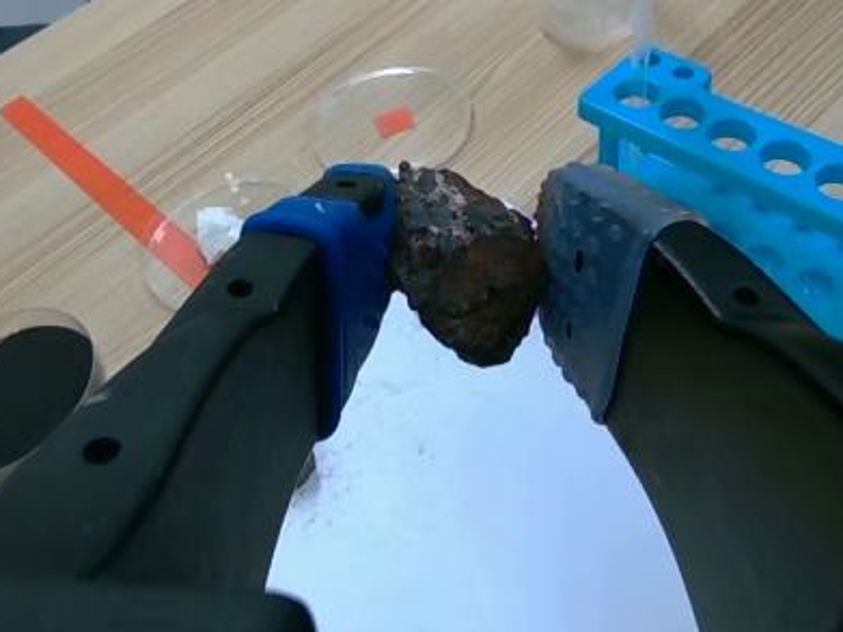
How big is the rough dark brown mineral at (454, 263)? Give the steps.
True span ≈ 2.6 cm
Edge pixels: (394, 226), (533, 312)
Span in the image = √((533 − 394)² + (312 − 226)²) = 163 px
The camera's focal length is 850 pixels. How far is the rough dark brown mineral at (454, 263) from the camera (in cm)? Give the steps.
Depth = focal length × true span / span in the image = 850 × 2.6 / 163 = 13.6 cm
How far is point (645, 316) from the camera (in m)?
0.111
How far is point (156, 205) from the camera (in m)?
0.472
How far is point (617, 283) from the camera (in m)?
0.116
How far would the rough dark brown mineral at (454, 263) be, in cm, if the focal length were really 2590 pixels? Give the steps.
Depth = focal length × true span / span in the image = 2590 × 2.6 / 163 = 41.3 cm
